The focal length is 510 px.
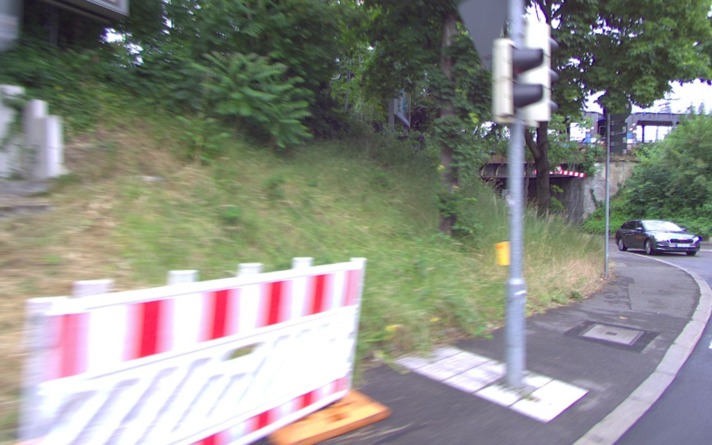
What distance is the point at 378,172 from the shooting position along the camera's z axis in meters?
10.5

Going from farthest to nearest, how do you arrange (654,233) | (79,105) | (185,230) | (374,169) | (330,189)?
(654,233)
(374,169)
(330,189)
(79,105)
(185,230)

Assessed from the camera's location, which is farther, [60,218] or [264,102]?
[264,102]

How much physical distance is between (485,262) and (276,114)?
169 inches

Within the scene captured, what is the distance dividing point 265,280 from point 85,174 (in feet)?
10.1

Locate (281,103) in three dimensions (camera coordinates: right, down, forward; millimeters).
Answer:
(-1420, -2177, 9568)

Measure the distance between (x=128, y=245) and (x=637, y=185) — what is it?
3622cm

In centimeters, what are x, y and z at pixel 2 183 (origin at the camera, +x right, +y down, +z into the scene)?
(-415, -44, 578)

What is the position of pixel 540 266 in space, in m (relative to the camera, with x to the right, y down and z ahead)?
(3.23, 0.74, 9.16)

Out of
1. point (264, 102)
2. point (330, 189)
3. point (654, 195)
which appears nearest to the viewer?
point (264, 102)

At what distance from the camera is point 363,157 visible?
1243 cm

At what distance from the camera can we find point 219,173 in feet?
24.9

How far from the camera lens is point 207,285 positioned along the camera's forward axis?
5.12m

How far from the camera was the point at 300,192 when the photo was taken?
8.27 m

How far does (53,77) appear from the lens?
7393 millimetres

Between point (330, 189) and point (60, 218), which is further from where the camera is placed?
point (330, 189)

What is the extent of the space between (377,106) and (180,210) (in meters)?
10.5

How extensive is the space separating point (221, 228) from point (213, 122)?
305 cm

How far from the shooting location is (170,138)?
8128 millimetres

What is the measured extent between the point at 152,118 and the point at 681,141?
34065 millimetres

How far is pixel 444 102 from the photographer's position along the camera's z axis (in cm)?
910

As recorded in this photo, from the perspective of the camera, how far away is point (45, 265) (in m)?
4.81

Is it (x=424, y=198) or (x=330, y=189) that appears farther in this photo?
(x=424, y=198)
